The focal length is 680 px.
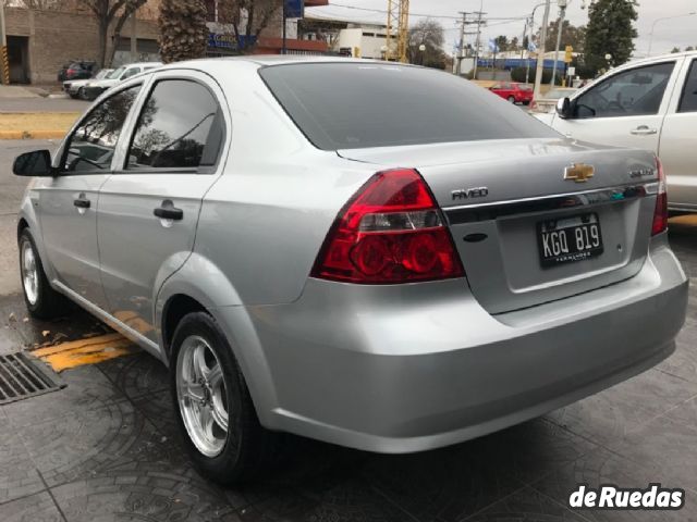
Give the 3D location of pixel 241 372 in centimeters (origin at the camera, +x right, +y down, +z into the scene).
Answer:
(-40, 41, 253)

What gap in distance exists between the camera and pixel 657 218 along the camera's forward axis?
9.69 feet

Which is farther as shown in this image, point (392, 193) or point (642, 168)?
point (642, 168)

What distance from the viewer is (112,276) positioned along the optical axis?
11.4 feet

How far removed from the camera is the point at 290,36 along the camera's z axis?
5178 centimetres

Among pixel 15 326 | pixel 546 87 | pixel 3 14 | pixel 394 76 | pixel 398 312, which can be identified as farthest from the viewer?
pixel 546 87

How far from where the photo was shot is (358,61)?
135 inches

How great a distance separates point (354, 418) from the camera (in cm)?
219

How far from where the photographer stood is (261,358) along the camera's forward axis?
2404mm

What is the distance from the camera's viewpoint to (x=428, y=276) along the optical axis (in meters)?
2.18

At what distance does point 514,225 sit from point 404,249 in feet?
1.52

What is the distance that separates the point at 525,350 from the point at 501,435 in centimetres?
116

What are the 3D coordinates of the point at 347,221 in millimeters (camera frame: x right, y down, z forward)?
(-2, -125, 2154)

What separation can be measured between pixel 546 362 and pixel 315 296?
82 cm

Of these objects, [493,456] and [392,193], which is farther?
[493,456]

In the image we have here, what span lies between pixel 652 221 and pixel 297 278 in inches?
64.0

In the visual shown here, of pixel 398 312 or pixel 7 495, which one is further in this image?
pixel 7 495

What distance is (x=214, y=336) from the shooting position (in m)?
2.62

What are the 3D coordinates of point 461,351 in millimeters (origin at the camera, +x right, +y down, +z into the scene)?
(351, 283, 2125)

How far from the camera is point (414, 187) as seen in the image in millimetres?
2168

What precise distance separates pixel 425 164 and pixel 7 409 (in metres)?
2.55

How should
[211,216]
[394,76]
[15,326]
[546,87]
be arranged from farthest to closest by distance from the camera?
[546,87] > [15,326] > [394,76] > [211,216]

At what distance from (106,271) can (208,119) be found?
1.09 m
